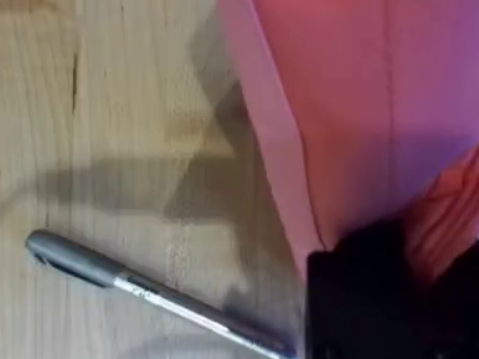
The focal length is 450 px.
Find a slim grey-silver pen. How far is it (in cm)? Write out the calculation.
Location: (159, 297)
Edge pixels: (26, 238), (297, 355)
Apparent span = sqrt((297 - 26)^2 + (355 - 238)^2) = 295 px
Physical span ≈ 14.5 cm
Depth = focal length * physical span / apparent span = 450 * 14.5 / 295 = 22.1 cm
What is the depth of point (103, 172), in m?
0.229
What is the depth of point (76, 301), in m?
0.224
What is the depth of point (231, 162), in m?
0.240
